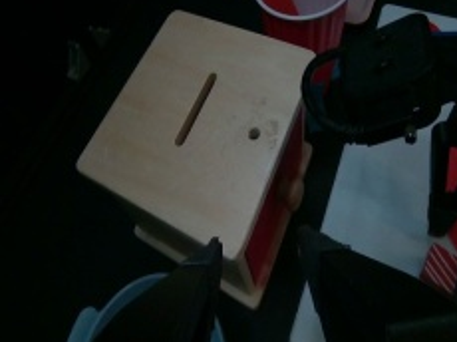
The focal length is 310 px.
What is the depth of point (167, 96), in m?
0.264
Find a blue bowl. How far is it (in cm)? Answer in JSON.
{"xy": [80, 341], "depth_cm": 25.7}
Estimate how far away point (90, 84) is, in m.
0.443
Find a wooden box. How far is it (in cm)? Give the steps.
Position in the image: (199, 130)
Opposite edges: (126, 86), (300, 192)
Size in the image = √((300 - 126)² + (192 - 86)²) = 204 px
Real size ≈ 16.9 cm
Depth = focal length · real size / size in the image = 310 · 16.9 / 204 = 25.7 cm
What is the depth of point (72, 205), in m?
0.381
